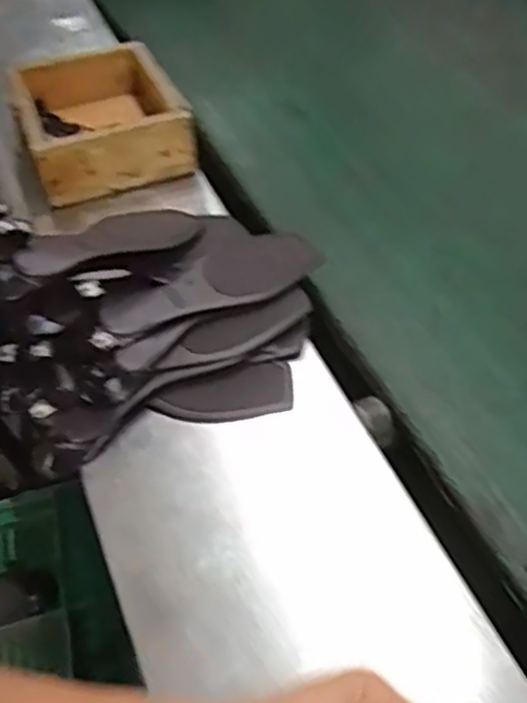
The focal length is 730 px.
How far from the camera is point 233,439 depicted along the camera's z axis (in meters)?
0.517

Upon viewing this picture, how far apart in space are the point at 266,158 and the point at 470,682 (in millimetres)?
601

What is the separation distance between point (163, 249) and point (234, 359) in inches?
5.03

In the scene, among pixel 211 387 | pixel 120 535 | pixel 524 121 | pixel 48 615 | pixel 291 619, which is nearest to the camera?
pixel 291 619

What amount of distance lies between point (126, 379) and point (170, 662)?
8.20 inches

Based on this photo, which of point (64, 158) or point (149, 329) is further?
point (64, 158)

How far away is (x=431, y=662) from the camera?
395 mm

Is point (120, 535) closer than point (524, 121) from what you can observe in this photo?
Yes

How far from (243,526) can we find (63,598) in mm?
304

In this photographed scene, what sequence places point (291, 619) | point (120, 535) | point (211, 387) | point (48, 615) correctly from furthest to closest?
point (48, 615)
point (211, 387)
point (120, 535)
point (291, 619)

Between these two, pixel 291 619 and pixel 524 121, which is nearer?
pixel 291 619

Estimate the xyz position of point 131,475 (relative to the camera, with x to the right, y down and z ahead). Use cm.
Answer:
(-9.3, 8.8, 51.4)

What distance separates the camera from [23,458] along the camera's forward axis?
5.399 feet

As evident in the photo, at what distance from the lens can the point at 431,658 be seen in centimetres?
39.6

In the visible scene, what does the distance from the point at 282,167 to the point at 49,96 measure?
0.890 ft

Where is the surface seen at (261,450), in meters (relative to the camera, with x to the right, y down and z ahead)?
(-0.001, 0.070, 0.510)

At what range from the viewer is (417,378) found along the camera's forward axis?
57.7cm

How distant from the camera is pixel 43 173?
2.358 ft

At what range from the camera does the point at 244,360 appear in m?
0.565

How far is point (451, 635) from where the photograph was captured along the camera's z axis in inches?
16.16

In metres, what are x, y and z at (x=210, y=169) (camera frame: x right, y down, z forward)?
(-0.051, -0.177, 0.748)

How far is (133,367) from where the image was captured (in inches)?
21.44

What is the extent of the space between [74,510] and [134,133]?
0.378 metres
